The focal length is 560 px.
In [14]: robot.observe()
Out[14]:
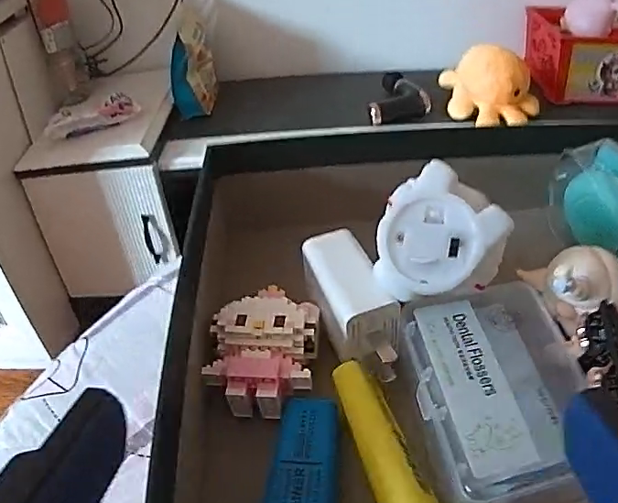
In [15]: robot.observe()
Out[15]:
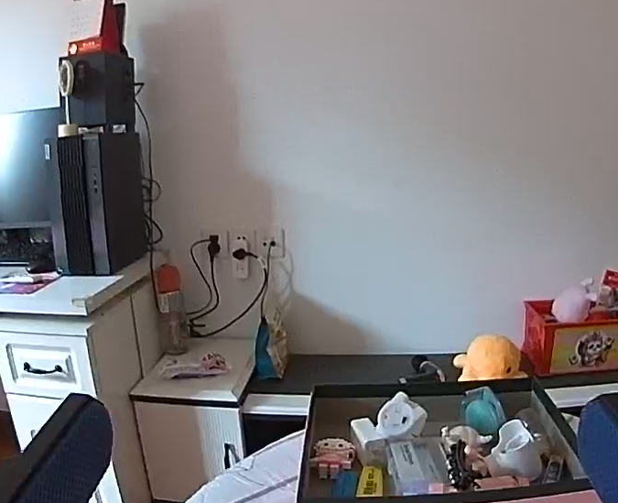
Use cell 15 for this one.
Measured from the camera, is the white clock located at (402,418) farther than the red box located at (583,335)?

No

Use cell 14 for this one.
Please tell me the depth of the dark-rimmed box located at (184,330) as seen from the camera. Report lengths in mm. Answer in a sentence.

I'd say 200 millimeters.

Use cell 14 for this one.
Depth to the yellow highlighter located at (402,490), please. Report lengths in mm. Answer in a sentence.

It's 170 millimeters away.

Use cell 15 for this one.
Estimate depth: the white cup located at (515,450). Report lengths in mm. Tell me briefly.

505 millimeters.

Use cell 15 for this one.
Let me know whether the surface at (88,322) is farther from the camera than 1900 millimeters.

No

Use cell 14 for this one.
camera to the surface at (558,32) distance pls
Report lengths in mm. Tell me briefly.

Roughly 1012 millimeters.

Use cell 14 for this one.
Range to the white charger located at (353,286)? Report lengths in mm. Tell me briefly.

Around 216 millimeters.

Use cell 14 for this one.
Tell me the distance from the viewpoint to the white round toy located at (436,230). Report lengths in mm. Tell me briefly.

Close to 206 millimeters.

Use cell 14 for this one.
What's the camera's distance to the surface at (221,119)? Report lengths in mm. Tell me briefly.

1122 millimeters.

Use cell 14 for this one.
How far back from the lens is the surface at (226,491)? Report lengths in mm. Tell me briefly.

About 191 millimeters from the camera.

